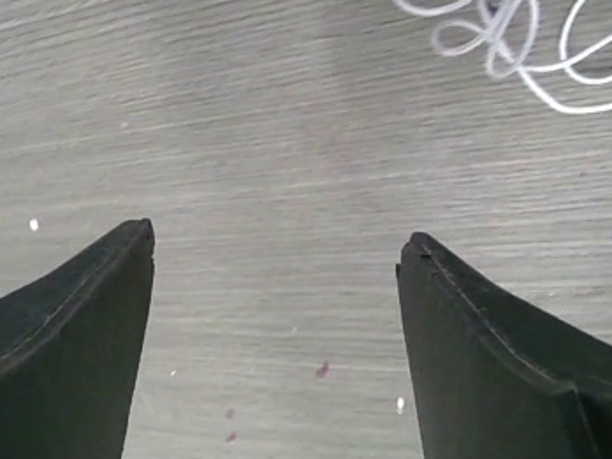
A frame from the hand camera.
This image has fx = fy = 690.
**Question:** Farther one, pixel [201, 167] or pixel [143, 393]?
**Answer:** Pixel [143, 393]

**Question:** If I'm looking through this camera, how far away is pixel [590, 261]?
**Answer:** 0.237 m

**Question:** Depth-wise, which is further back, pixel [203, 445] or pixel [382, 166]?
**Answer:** Pixel [203, 445]

